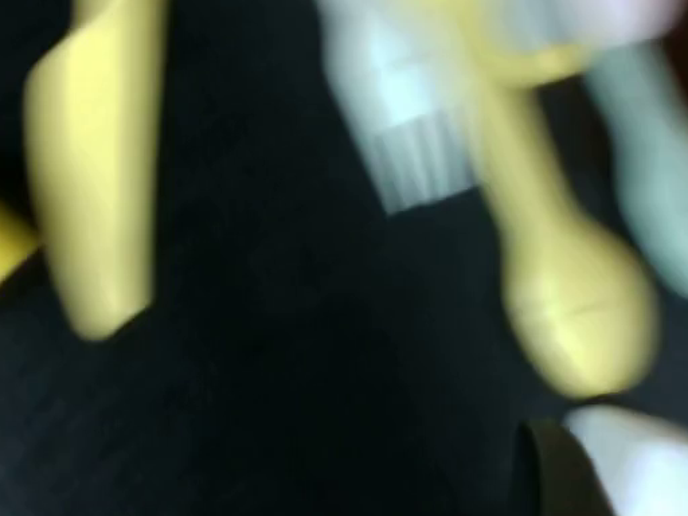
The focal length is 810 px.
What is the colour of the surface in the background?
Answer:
The surface is very dark, close to black.
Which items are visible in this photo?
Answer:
A yellow knife-shaped utensil, a yellow spoon, a white pronged utensil, a pale blue-green item and some partly visible objects are in view.
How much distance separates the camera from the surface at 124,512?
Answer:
22.5 cm
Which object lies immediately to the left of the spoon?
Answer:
The white pronged utensil
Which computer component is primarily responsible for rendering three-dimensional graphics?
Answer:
The graphics processing unit (GPU)
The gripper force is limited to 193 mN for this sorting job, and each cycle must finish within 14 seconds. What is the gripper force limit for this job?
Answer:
193 mN
